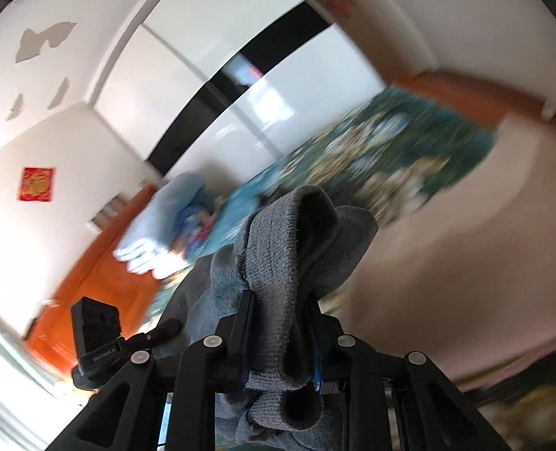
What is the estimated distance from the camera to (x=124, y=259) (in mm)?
1399

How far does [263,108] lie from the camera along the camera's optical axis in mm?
1688

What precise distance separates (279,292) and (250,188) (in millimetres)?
1560

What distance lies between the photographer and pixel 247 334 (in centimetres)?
8.1

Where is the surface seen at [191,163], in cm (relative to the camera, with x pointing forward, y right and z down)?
(208.3, -81.3, -58.7)

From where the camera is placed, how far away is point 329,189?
806 mm

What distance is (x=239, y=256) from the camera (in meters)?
0.123

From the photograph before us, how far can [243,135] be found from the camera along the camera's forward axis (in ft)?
6.085

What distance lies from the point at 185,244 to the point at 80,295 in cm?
82.2

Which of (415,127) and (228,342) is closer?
(228,342)

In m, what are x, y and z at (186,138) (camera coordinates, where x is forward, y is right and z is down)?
(1.937, -0.821, -0.795)

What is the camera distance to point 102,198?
1.640 meters

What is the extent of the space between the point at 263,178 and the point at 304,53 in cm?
98.9

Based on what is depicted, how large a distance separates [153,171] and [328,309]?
2.353m

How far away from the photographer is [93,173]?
163.1 centimetres

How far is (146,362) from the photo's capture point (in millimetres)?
62

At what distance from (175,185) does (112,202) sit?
729mm

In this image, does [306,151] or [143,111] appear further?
[143,111]

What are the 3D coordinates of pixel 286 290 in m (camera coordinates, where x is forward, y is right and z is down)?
(0.094, 0.003, 0.026)

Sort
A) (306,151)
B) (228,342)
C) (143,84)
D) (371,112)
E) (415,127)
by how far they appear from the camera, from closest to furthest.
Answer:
(228,342), (415,127), (371,112), (306,151), (143,84)

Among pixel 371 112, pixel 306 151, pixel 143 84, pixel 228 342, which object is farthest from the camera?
pixel 143 84

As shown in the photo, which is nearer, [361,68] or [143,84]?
[361,68]

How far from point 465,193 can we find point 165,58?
2.168 metres
